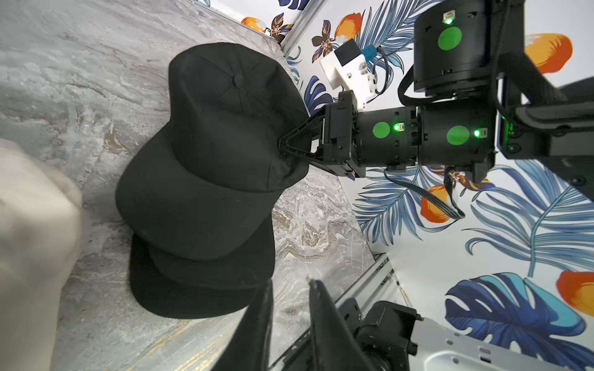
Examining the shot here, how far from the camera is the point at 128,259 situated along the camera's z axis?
0.238 m

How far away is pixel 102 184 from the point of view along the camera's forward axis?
0.251 metres

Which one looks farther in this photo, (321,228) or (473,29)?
(321,228)

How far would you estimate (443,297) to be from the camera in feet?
1.642

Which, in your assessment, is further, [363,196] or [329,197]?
[363,196]

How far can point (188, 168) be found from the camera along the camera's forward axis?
22.6 centimetres

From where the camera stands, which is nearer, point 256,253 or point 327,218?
point 256,253

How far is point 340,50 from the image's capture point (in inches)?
9.26

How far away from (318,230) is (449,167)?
29.8 centimetres

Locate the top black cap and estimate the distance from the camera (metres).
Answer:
(208,145), 0.217 metres

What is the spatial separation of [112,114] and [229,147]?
20.3 centimetres

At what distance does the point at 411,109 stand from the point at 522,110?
7.5 centimetres

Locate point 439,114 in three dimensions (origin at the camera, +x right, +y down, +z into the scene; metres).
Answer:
(0.131, -0.051, 0.185)

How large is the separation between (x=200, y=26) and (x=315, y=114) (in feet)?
1.455

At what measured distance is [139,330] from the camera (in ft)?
0.719

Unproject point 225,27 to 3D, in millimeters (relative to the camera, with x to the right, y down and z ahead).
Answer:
(-180, -371, 559)

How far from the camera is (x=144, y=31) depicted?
0.383m

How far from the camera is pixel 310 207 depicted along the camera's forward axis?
1.539 ft
